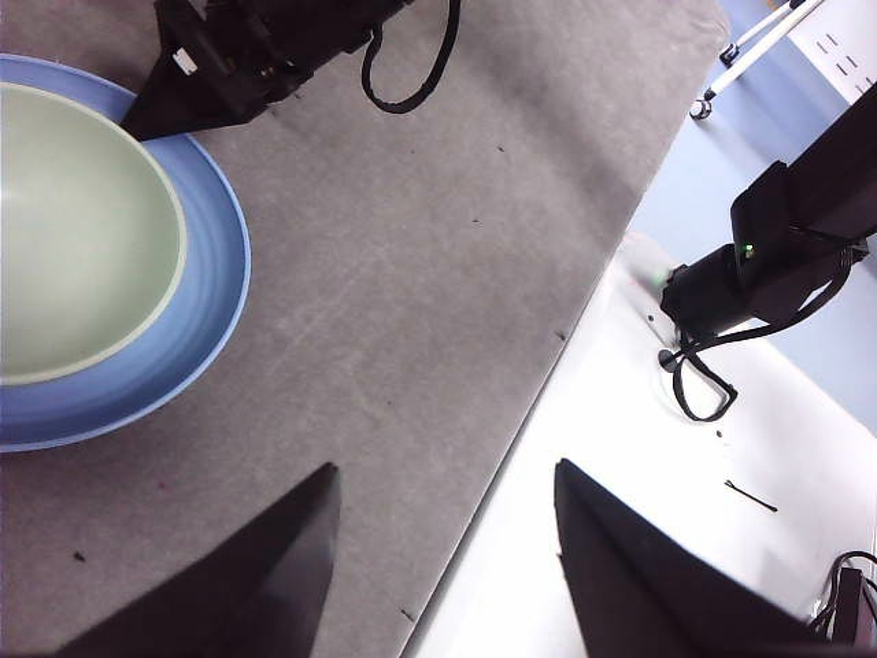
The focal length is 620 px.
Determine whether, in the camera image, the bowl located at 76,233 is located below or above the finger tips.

above

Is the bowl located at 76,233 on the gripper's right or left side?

left

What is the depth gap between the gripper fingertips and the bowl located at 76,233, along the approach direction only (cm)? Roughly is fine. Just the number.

22

